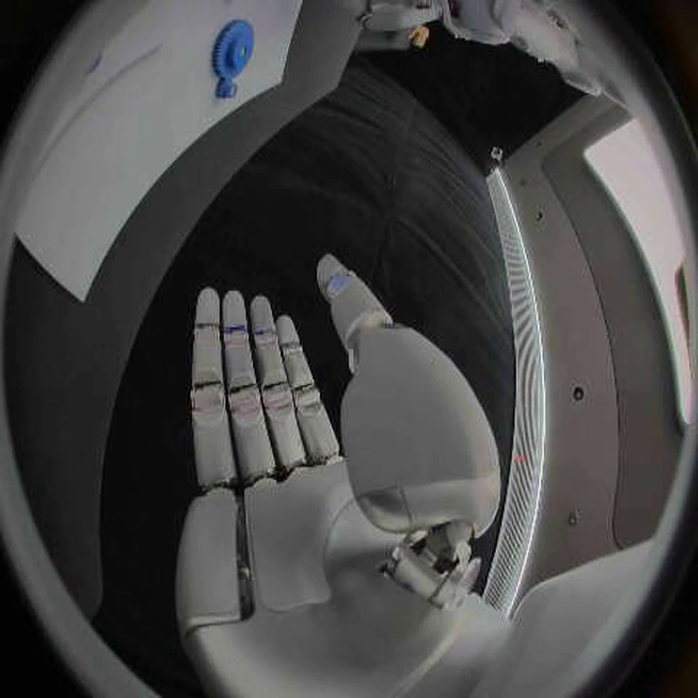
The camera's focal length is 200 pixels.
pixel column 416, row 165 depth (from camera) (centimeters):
107.8
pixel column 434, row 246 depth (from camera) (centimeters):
92.8
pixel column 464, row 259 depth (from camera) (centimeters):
104.7
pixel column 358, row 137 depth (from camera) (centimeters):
88.6
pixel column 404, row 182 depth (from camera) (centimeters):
95.7
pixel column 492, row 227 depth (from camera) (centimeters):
146.0
